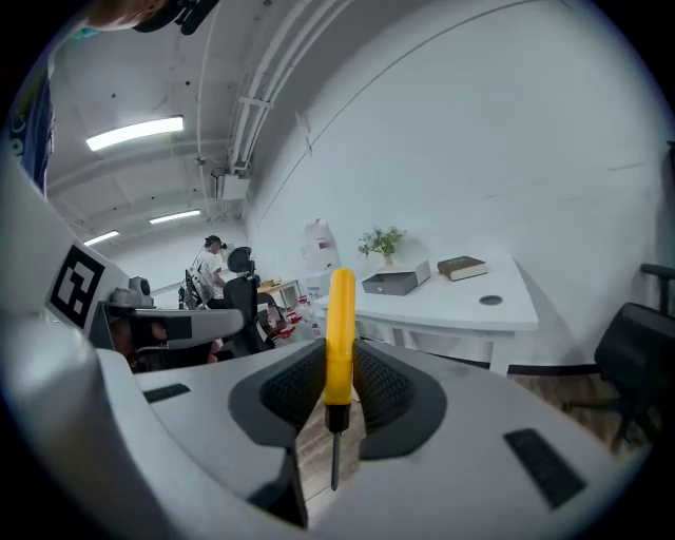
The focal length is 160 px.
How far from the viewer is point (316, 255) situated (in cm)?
154.8

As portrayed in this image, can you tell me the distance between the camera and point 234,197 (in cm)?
328.7

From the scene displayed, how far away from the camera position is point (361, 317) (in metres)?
0.643

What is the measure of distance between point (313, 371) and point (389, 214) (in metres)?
1.129

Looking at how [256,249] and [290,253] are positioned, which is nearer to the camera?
[290,253]

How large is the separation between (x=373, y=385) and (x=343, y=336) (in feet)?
0.122

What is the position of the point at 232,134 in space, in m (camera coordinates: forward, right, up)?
(1.918, -1.794, 2.207)

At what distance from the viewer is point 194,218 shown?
152.49 inches

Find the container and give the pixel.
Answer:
(394, 280)

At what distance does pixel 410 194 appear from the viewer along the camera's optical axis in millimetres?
911

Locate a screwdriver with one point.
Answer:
[340,335]

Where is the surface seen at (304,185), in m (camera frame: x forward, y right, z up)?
(1.762, -0.422, 0.966)

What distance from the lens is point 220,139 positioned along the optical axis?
198.3 cm

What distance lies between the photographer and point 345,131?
1.110 m

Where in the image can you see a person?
(210, 264)

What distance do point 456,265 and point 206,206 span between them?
5.303 meters

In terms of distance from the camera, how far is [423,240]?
937 millimetres

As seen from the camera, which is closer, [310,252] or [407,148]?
[407,148]

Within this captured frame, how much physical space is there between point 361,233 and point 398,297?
0.805 metres

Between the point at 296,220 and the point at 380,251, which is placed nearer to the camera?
the point at 380,251
